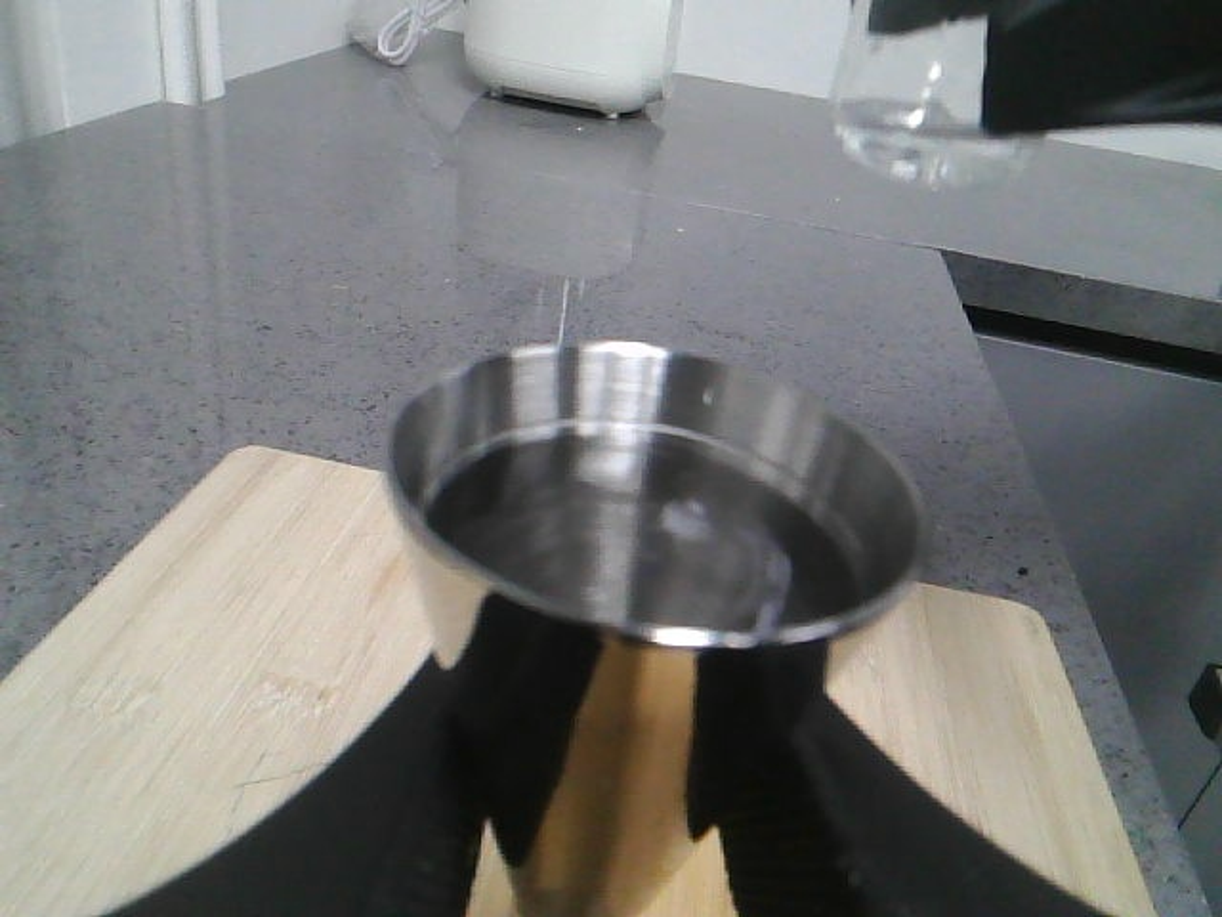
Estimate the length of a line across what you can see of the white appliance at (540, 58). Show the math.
Actual size: about 20.7 cm
Endpoints: (466, 58), (674, 58)
Size in the image = 674 - 466 = 208 px
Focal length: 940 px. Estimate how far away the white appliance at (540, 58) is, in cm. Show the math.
Depth = focal length * actual size / size in the image = 940 * 20.7 / 208 = 93.5 cm
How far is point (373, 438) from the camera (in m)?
0.379
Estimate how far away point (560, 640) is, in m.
0.068
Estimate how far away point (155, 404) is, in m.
0.379
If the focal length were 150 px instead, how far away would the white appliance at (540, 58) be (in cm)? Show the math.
Depth = focal length * actual size / size in the image = 150 * 20.7 / 208 = 14.9 cm
